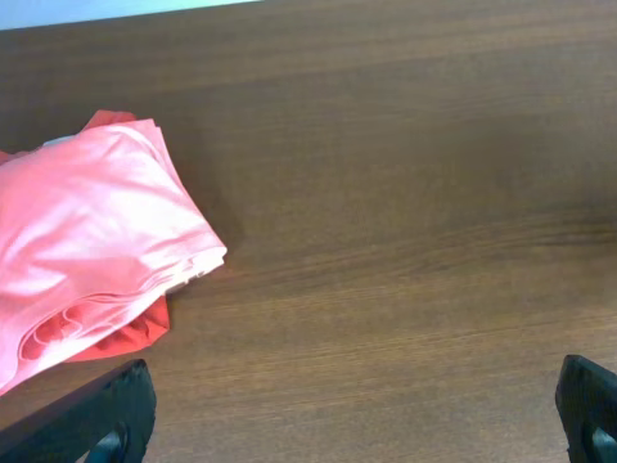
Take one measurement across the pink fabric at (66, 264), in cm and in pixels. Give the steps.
True size ≈ 18.3 cm
Edge pixels: (26, 153), (99, 356)
Apparent size = √((99 - 26)² + (356 - 153)²) = 216 px
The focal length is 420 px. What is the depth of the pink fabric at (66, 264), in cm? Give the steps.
Depth = focal length × true size / apparent size = 420 × 18.3 / 216 = 35.6 cm
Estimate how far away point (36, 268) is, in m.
0.305
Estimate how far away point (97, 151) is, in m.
0.375
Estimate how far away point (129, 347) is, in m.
0.350
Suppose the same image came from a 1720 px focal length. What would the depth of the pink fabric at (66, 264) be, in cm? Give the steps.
Depth = focal length × true size / apparent size = 1720 × 18.3 / 216 = 145.7 cm
